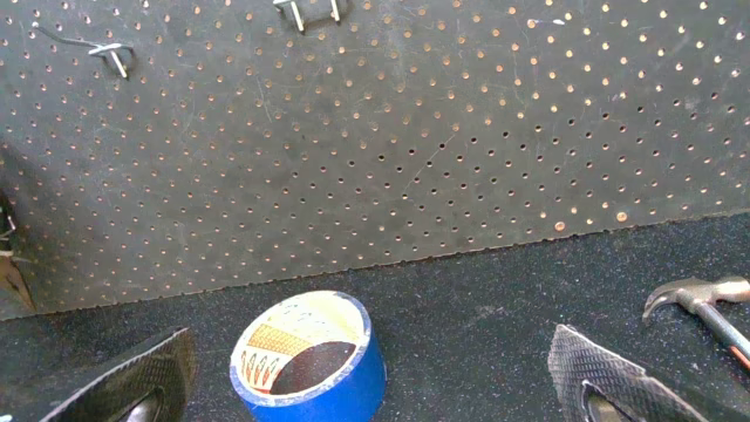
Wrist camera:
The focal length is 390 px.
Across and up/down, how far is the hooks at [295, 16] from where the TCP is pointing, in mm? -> left: 63 millimeters and up: 69 millimeters
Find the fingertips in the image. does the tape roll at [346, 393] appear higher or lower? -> lower
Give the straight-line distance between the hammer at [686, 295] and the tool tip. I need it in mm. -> 255 millimeters
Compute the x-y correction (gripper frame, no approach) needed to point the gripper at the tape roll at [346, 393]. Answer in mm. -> left: 18 millimeters and down: 127 millimeters
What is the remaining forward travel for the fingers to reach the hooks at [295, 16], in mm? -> 247 millimeters
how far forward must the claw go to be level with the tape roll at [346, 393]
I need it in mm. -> 76 millimeters
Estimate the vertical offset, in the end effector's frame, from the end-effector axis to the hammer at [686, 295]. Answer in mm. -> down: 91 millimeters
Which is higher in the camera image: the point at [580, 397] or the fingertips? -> the fingertips
